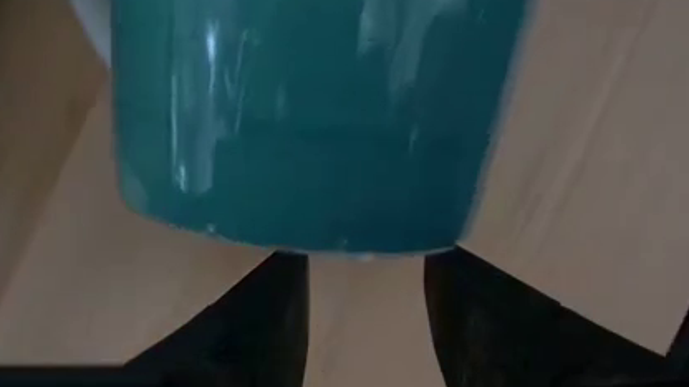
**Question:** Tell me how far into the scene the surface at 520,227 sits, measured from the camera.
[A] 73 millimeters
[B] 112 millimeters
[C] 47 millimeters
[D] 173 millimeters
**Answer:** D

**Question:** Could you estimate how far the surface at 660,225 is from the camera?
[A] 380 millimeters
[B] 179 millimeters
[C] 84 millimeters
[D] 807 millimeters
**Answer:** B

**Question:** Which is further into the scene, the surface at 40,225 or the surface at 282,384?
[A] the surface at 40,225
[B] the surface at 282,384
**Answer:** A

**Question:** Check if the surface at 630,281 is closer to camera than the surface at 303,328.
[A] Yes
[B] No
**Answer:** B

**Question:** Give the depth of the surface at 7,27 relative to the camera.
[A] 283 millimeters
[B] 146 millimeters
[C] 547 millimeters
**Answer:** B

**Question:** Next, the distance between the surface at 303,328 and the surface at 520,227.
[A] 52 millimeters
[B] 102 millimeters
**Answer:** B

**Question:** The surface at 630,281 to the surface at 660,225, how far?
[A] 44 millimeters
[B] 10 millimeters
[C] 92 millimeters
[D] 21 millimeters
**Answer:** D

